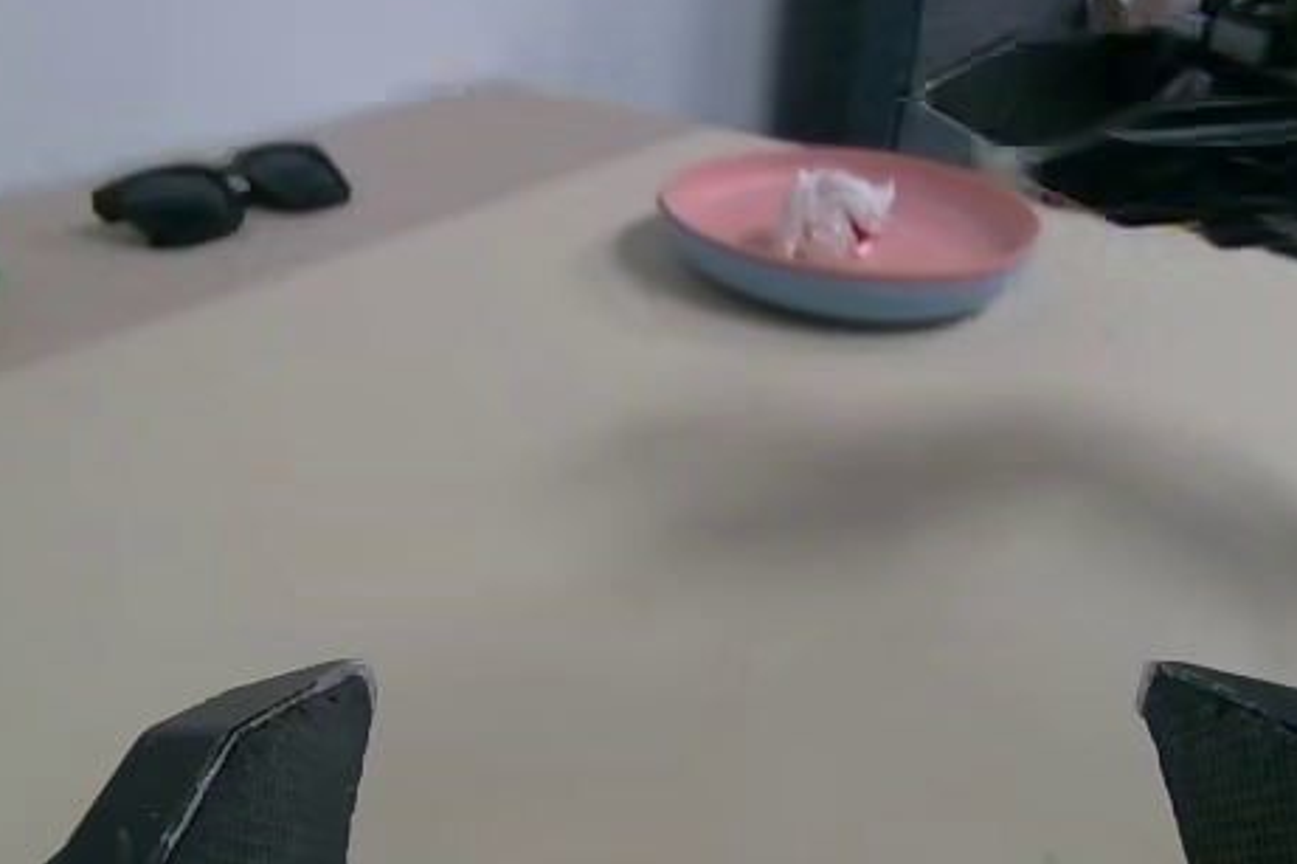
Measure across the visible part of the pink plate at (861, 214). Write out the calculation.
Physical size ≈ 19.1 cm
Opposite edges: (662, 196), (1037, 230)
Apparent size = √((1037 − 662)² + (230 − 196)²) = 377 px
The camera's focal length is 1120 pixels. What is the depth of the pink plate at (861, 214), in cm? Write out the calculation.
Distance from the camera = focal length × physical size ÷ apparent size = 1120 × 19.1 ÷ 377 = 56.7 cm
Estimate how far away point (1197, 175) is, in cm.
29.6
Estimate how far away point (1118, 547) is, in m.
0.374
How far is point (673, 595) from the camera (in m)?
0.334
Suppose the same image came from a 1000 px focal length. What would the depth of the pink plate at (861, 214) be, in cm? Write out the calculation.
Distance from the camera = focal length × physical size ÷ apparent size = 1000 × 19.1 ÷ 377 = 50.7 cm
